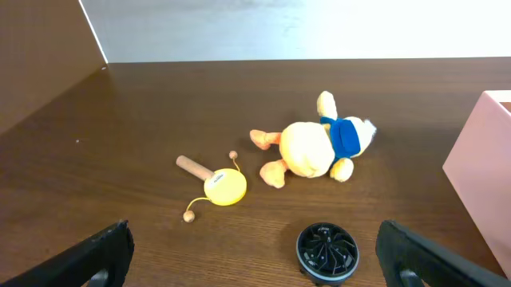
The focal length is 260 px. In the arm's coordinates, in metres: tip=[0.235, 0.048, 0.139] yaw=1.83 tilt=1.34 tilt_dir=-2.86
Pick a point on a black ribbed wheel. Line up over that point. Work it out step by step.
Black ribbed wheel: at (327, 249)
Going straight down, the gripper lands: below the picture
Offset right in the picture ≈ 0.050 m
Offset up in the picture ≈ 0.061 m
Picture right, in the arm's axes = (cos(yaw), sin(yaw)) = (cos(1.83), sin(1.83)) = (-0.256, 0.967)
Picture up, in the arm's axes = (-sin(yaw), cos(yaw)) = (-0.967, -0.256)
Move = offset right × picture right + offset up × picture up = 0.050 × (-0.256, 0.967) + 0.061 × (-0.967, -0.256) = (-0.072, 0.033) m
Goal = tip + move = (0.235, 0.048) + (-0.072, 0.033) = (0.163, 0.081) m
Distance to move = √((-0.072)² + 0.033²) = 0.079 m
Lined up to begin with (within 0.02 m)? 0.079 ≥ 0.02, so no
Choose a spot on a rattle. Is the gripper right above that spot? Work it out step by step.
Rattle: at (224, 182)
Going straight down, the gripper lands: below the picture
Offset right in the picture ≈ -0.050 m
Offset up in the picture ≈ 0.158 m
Picture right, in the arm's axes = (cos(yaw), sin(yaw)) = (cos(1.83), sin(1.83)) = (-0.256, 0.967)
Picture up, in the arm's axes = (-sin(yaw), cos(yaw)) = (-0.967, -0.256)
Move = offset right × picture right + offset up × picture up = -0.050 × (-0.256, 0.967) + 0.158 × (-0.967, -0.256) = (-0.140, -0.089) m
Goal = tip + move = (0.235, 0.048) + (-0.140, -0.089) = (0.095, -0.041) m
Distance to move = √((-0.140)² + (-0.089)²) = 0.166 m
Lined up (within 0.02 m)? 0.166 ≥ 0.02, so no
